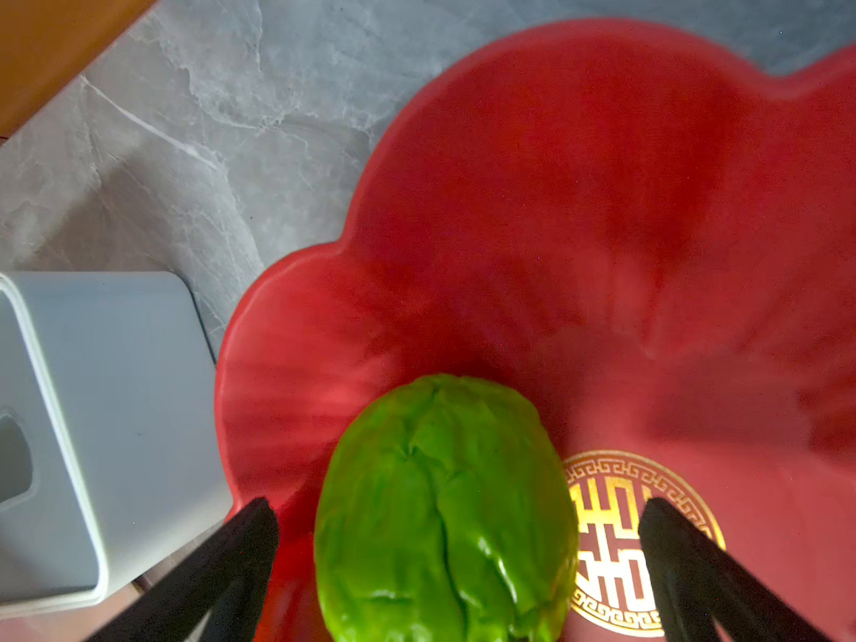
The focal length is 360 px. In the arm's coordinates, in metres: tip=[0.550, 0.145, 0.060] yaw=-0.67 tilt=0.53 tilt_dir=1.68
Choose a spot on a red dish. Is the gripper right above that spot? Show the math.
Red dish: pixel (627, 222)
Spot straight below the gripper: (458, 517)
Error right in the image ≈ 0.038 m
Error up in the image ≈ 0.071 m
Image right, in the arm's axes = (cos(yaw), sin(yaw)) = (cos(-0.67), sin(-0.67)) = (0.784, -0.621)
Image up, in the arm's axes = (-sin(yaw), cos(yaw)) = (0.621, 0.784)
Move = error right × image right + error up × image up = 0.038 × (0.784, -0.621) + 0.071 × (0.621, 0.784) = (0.074, 0.032) m
Target = tip + move = (0.550, 0.145) + (0.074, 0.032) = (0.624, 0.177) m
Length of the move = √(0.074² + 0.032²) = 0.081 m
Lined up (within 0.02 m)? 0.081 ≥ 0.02, so no
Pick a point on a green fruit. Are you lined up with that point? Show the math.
Green fruit: pixel (444, 516)
Spot straight below the gripper: (458, 517)
Error right in the image ≈ 0.003 m
Error up in the image ≈ 0.012 m
Image right, in the arm's axes = (cos(yaw), sin(yaw)) = (cos(-0.67), sin(-0.67)) = (0.784, -0.621)
Image up, in the arm's axes = (-sin(yaw), cos(yaw)) = (0.621, 0.784)
Move = error right × image right + error up × image up = 0.003 × (0.784, -0.621) + 0.012 × (0.621, 0.784) = (0.010, 0.008) m
Target = tip + move = (0.550, 0.145) + (0.010, 0.008) = (0.560, 0.153) m
Length of the move = √(0.010² + 0.008²) = 0.013 m
Lined up (within 0.02 m)? 0.013 < 0.02, so yes
